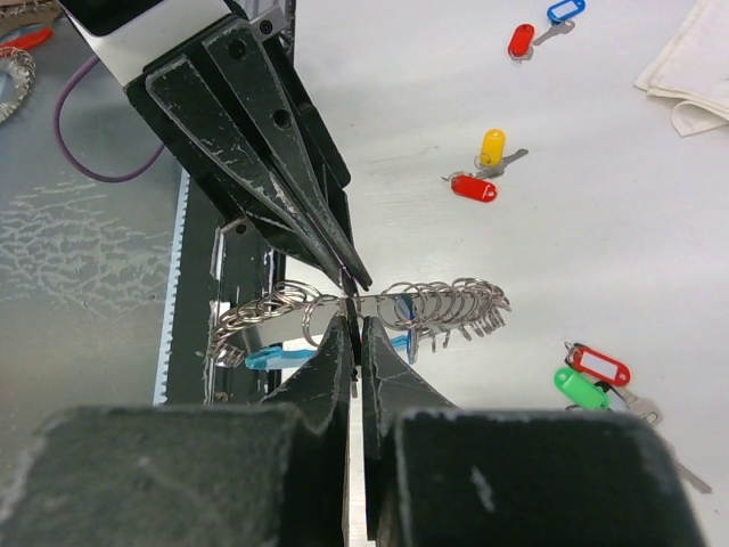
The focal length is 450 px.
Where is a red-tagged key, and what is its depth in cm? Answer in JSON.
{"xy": [464, 185], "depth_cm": 47.1}
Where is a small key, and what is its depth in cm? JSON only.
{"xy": [641, 407], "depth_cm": 37.3}
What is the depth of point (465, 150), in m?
0.49
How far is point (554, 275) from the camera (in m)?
0.43
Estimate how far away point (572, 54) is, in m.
0.51
